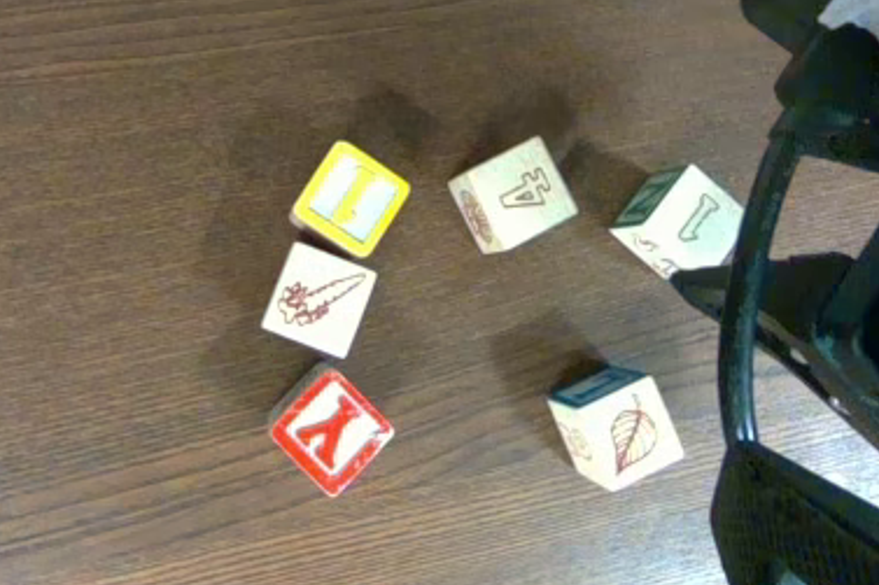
<question>Could you work out how far sideways the hand must move to line up with the red-bordered cube at (329, 427) in cm? Positive means right.</question>
<answer>-0.6</answer>
<question>How far forward along the gripper's pointing direction does the red-bordered cube at (329, 427) sit relative to the gripper's fingertips in cm?</question>
<answer>12.0</answer>
<question>Horizontal alignment with the plain pale cube at (511, 194) requires moving which way, left or right?</question>
<answer>right</answer>
<question>How much farther forward along the gripper's pointing direction is the red drawing at (297, 311) than the fingertips in cm?</question>
<answer>13.8</answer>
<question>Determine how far the end effector tips are from the yellow-faced cube at (350, 203). Report lengths in cm.</question>
<answer>16.2</answer>
